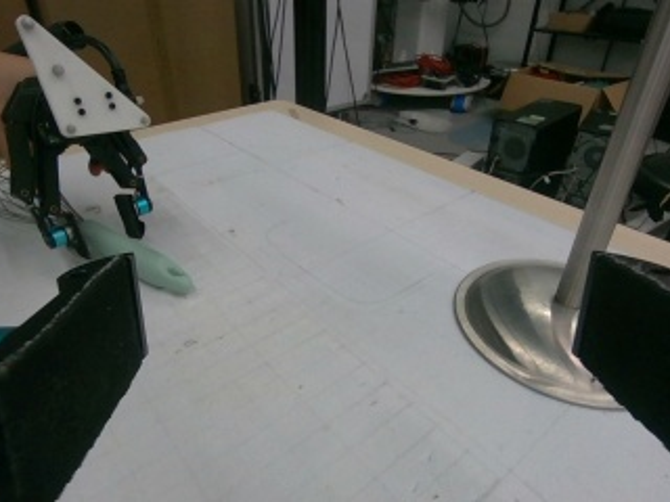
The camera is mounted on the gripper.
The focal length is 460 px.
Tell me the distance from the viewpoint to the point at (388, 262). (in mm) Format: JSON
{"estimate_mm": 386}
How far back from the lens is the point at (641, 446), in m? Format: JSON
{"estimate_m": 0.248}
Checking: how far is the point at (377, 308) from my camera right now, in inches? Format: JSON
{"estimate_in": 13.2}
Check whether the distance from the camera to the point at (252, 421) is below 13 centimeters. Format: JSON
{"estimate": false}
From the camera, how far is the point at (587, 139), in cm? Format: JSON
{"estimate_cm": 165.0}
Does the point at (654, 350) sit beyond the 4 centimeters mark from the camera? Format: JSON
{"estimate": true}
